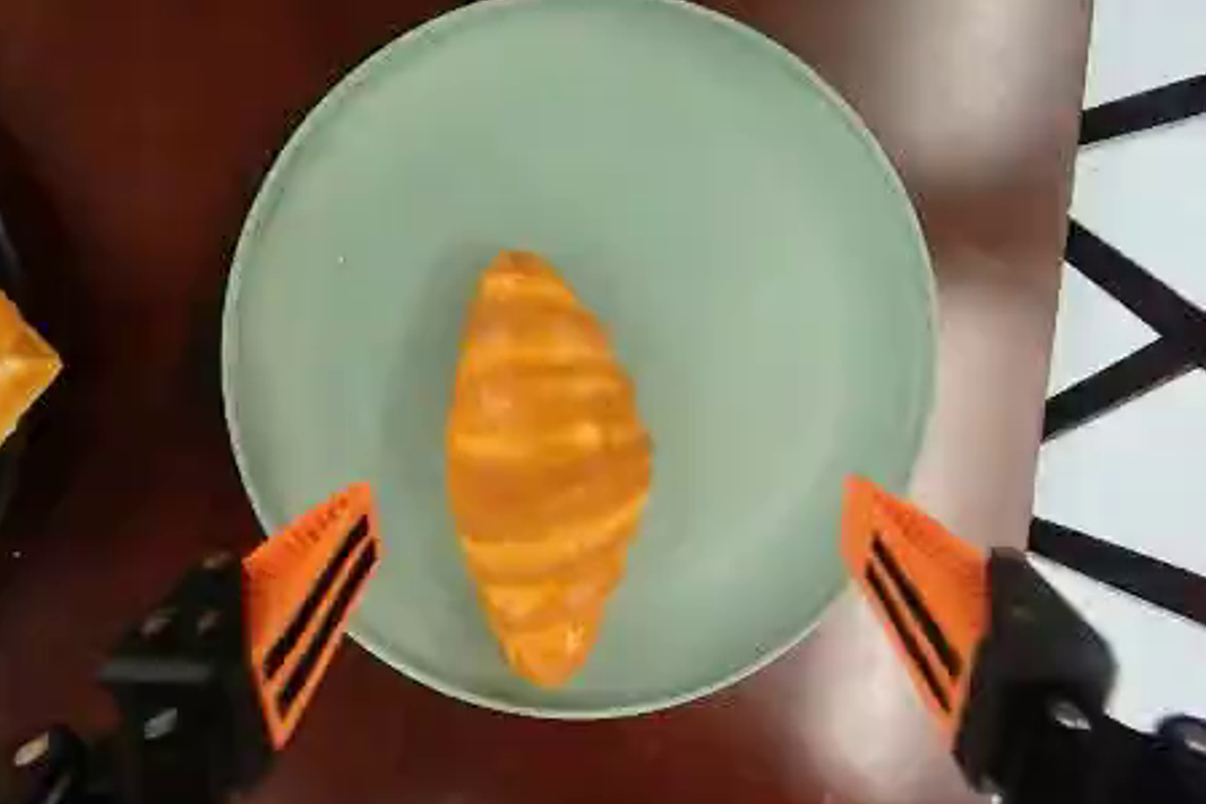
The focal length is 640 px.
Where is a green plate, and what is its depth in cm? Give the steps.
Pixel: (773, 215)
Opposite edges: (388, 663), (760, 33)
Span in pixels = sqrt((760 - 388)^2 + (663 - 33)^2) = 732 px
Physical span: about 25.4 cm
Depth = focal length * physical span / span in pixels = 640 * 25.4 / 732 = 22.2 cm
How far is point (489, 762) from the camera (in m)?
0.234
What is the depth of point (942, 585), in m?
0.135
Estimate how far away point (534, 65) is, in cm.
21.9
